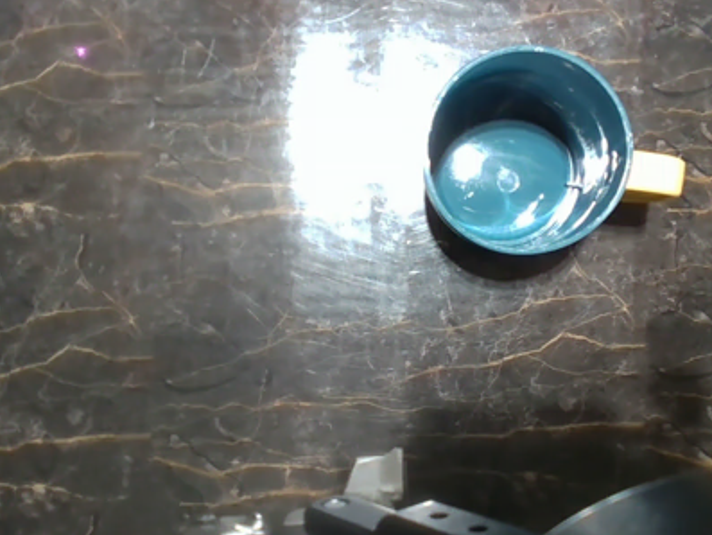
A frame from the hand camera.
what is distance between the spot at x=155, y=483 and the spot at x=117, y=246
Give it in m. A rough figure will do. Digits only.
0.13
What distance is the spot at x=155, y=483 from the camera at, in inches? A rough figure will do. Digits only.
17
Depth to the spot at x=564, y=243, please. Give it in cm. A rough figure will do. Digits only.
32
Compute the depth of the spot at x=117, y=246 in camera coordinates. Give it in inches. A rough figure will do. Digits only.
17
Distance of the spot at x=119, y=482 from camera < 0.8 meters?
Yes.
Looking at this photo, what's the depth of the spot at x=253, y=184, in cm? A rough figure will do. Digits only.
43
